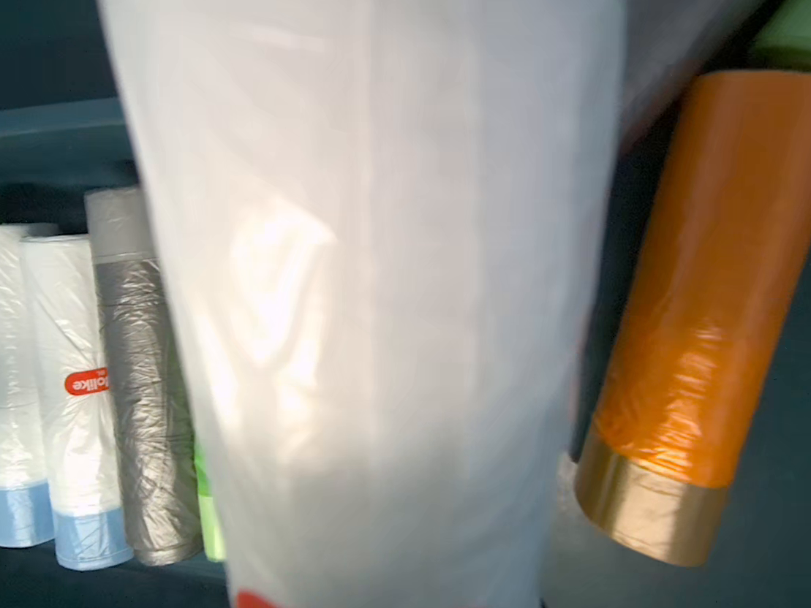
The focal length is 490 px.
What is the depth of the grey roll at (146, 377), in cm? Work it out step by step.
Real span: about 15.4 cm
Edge pixels: (123, 188), (169, 563)
Span in pixels = sqrt((169 - 123)^2 + (563 - 188)^2) = 378 px
Depth = focal length * real span / span in pixels = 490 * 15.4 / 378 = 20.0 cm
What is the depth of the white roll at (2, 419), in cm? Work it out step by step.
Real span: about 14.5 cm
Edge pixels: (2, 225), (2, 546)
Span in pixels = 546 - 225 = 321 px
Depth = focal length * real span / span in pixels = 490 * 14.5 / 321 = 22.1 cm
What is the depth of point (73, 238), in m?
0.217
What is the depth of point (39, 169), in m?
0.225
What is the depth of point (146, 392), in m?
0.213
